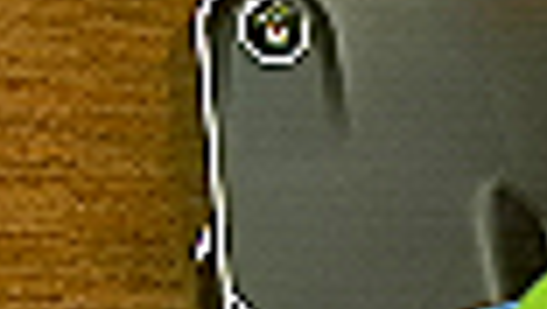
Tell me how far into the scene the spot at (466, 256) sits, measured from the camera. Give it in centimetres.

45.2 cm

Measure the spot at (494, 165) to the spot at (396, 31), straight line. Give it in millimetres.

133 mm

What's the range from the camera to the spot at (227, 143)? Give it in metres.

0.462 m

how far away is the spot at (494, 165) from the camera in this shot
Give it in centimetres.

48.0 cm

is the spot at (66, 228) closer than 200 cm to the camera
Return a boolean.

true

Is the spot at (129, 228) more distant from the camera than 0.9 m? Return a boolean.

false

